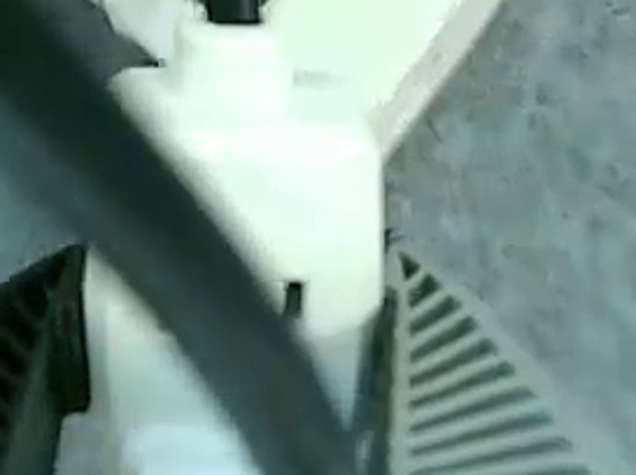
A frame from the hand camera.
Q1. Estimate depth: the spot at (527, 8). A rough figure will do. Answer in a sentence.
A1. It's roughly 16 centimetres from the lens.

Q2. How much distance lies between the spot at (495, 415) and the spot at (432, 140), point to point? A rough figure will do. Tell me briefly.
A2. ~7 centimetres

Q3. Which one's nearer, the spot at (471, 143) or the spot at (397, 376)? Tell me briefly.
A3. the spot at (397, 376)

Q4. What's the distance from my viewpoint to the spot at (495, 415)? A rough figure will do. Tell me briefly.
A4. 10 centimetres or so.

Q5. i need the depth for the spot at (571, 50)
A rough figure will do. Tell me briefly.
A5. Looks like 16 centimetres.

Q6. what is distance of the spot at (376, 71) to the camera
A rough figure will do. Tell me briefly.
A6. Looks like 13 centimetres.

